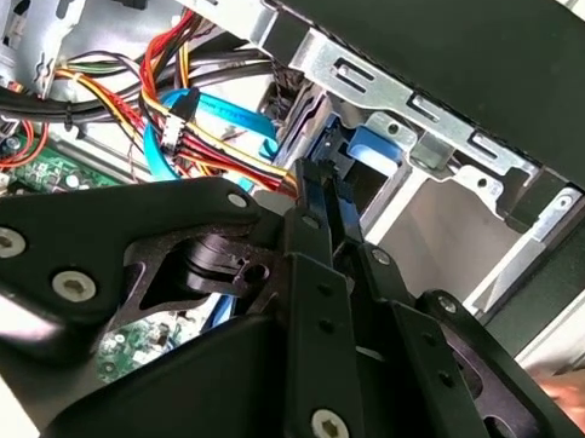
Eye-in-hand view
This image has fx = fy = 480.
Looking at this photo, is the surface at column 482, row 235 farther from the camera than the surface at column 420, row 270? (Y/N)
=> N
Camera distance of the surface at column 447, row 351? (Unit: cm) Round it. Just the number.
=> 9
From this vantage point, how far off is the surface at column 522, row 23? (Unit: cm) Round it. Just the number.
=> 13
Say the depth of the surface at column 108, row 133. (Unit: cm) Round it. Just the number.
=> 31
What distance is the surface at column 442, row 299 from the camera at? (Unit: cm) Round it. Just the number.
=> 12
